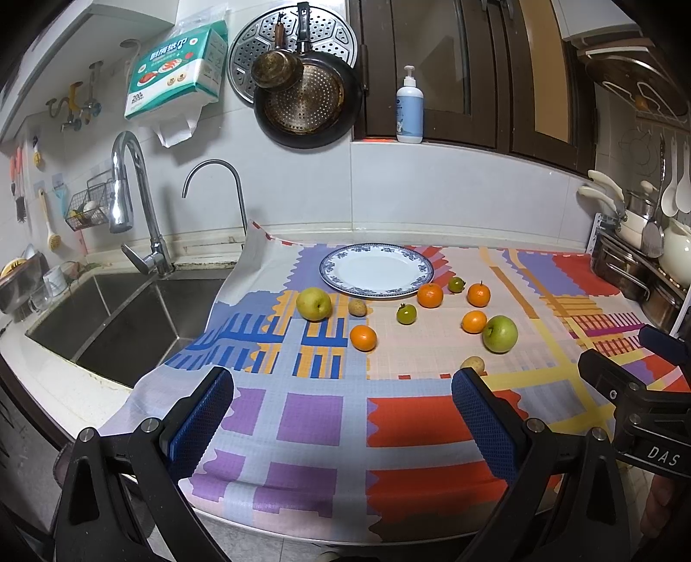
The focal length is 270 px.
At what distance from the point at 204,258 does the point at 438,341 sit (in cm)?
57.9

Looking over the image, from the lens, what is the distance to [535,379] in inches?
10.04

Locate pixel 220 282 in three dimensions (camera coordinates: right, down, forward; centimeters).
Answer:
(-26.5, -2.5, 53.5)

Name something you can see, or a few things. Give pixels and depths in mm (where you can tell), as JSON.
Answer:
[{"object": "cloth", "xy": [302, 414], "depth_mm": 247}, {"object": "sink", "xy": [108, 319]}]

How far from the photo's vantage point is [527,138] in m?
0.471

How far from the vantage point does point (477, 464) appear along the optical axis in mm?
183

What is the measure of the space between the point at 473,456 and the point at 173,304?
68.8cm

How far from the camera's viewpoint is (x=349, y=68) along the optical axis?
383 millimetres

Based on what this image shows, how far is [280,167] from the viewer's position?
1.728 ft

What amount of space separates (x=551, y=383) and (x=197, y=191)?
0.794 m

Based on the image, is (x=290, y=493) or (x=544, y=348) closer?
(x=290, y=493)

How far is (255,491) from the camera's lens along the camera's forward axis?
0.562 ft

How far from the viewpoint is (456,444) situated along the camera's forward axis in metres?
0.206

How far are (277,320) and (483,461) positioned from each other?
327 millimetres

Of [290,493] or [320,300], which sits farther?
[320,300]

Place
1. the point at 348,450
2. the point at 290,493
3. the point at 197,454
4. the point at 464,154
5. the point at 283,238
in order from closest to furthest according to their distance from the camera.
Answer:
the point at 197,454
the point at 290,493
the point at 348,450
the point at 464,154
the point at 283,238

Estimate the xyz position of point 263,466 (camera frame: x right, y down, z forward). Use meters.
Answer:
(-0.071, 0.156, 0.196)

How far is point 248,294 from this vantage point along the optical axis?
0.453 meters
